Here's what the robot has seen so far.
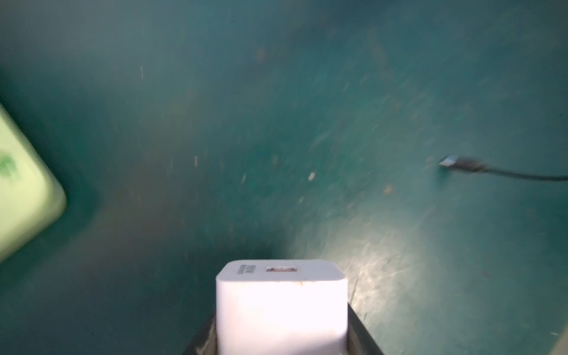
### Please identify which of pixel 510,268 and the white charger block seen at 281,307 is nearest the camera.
white charger block seen at 281,307

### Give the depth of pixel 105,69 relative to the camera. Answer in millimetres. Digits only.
147

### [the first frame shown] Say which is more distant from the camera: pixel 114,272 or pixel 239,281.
pixel 114,272

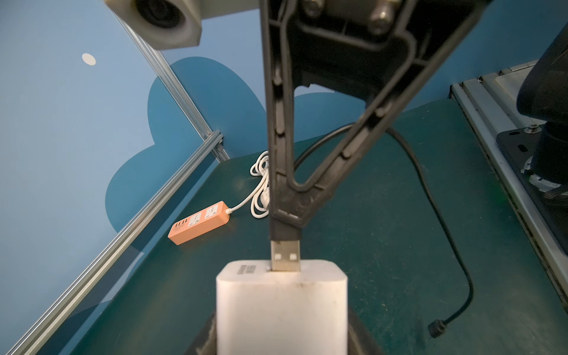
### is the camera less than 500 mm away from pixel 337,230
Yes.

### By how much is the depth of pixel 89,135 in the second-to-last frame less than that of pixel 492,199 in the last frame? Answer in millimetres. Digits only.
112

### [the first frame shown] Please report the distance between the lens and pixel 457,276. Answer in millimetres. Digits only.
132

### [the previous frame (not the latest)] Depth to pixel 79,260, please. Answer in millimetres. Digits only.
122

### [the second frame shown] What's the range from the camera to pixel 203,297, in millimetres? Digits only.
332

